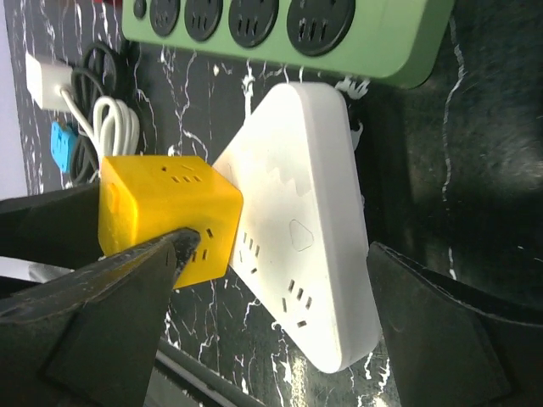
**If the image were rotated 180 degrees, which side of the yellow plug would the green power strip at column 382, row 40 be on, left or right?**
left

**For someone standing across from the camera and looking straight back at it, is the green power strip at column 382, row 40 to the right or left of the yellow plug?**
left

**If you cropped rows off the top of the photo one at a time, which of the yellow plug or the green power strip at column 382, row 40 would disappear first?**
the green power strip

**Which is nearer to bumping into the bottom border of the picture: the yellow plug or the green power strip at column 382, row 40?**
the yellow plug

